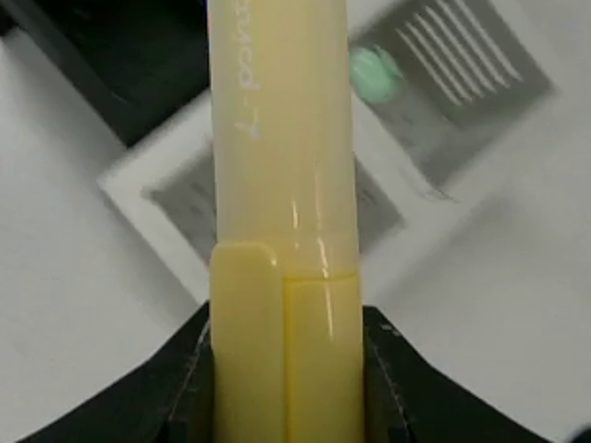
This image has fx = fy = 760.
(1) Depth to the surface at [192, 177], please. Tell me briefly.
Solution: Measured from the camera, the surface at [192, 177] is 11.5 in away.
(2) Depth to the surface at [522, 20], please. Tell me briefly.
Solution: Measured from the camera, the surface at [522, 20] is 12.7 in away.
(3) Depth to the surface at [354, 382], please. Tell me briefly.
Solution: Measured from the camera, the surface at [354, 382] is 3.9 in away.
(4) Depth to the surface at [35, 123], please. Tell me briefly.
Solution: Measured from the camera, the surface at [35, 123] is 15.6 in away.
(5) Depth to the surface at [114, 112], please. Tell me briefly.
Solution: Measured from the camera, the surface at [114, 112] is 11.1 in away.
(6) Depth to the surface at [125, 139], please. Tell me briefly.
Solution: Measured from the camera, the surface at [125, 139] is 11.1 in away.
